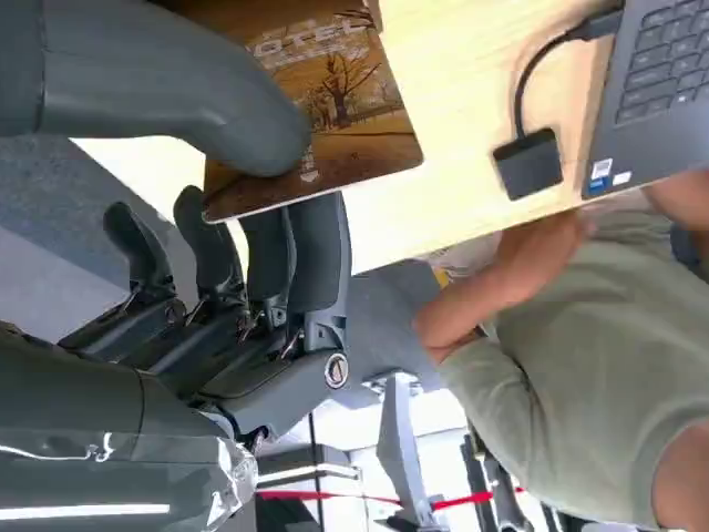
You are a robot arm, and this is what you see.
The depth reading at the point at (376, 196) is 18.0 inches.
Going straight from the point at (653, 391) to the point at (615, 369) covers 2.0 inches.
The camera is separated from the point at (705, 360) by 23.7 inches.
